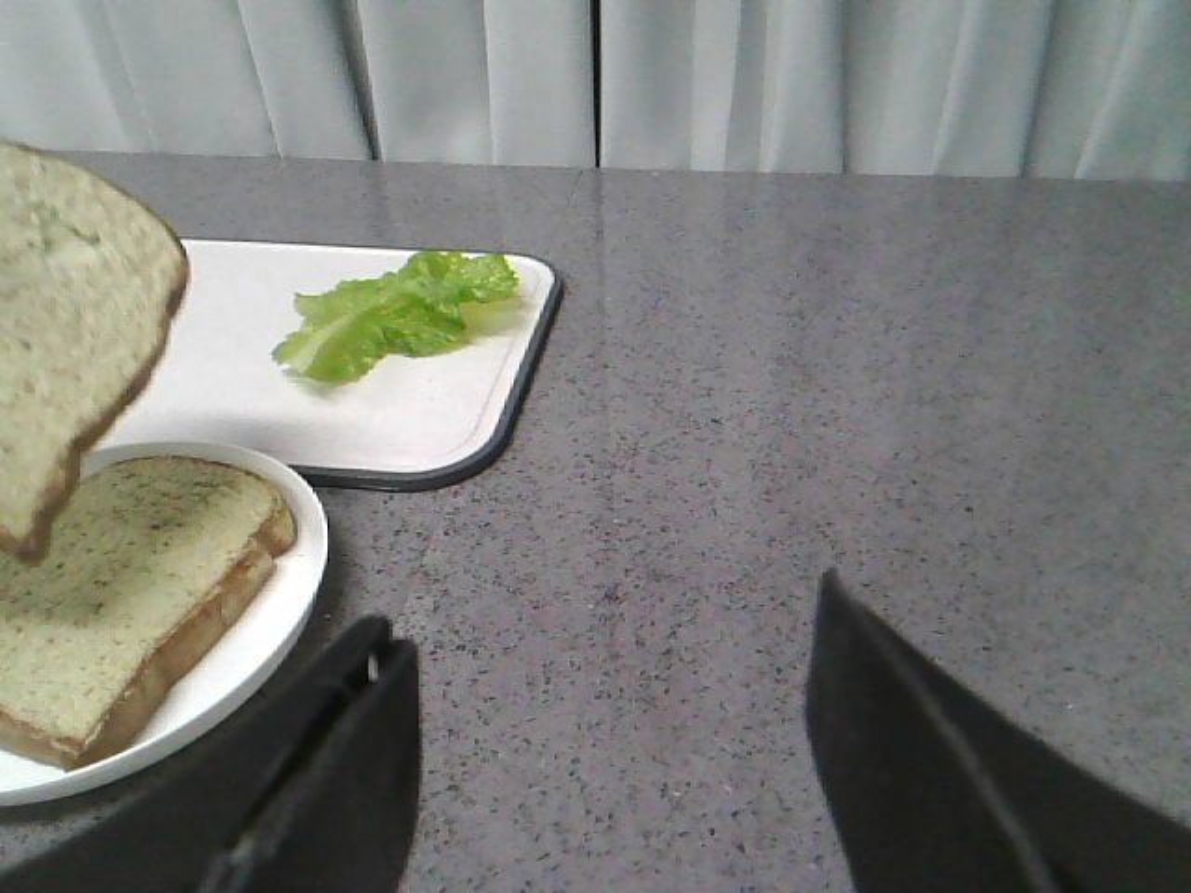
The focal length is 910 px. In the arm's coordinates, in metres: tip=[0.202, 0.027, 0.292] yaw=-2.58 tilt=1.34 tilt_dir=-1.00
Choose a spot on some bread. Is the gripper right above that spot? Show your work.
Bread: at (168, 540)
Going straight down, the gripper lands: below the picture
Offset right in the picture ≈ -0.185 m
Offset up in the picture ≈ 0.207 m
Picture right, in the arm's axes = (cos(yaw), sin(yaw)) = (cos(-2.58), sin(-2.58)) = (-0.846, -0.533)
Picture up, in the arm's axes = (-sin(yaw), cos(yaw)) = (0.533, -0.846)
Move = offset right × picture right + offset up × picture up = -0.185 × (-0.846, -0.533) + 0.207 × (0.533, -0.846) = (0.267, -0.077) m
Target = tip + move = (0.202, 0.027) + (0.267, -0.077) = (0.469, -0.050) m
Distance to move = √(0.267² + (-0.077)²) = 0.278 m
Lined up (within 0.02 m)? 0.278 ≥ 0.02, so no
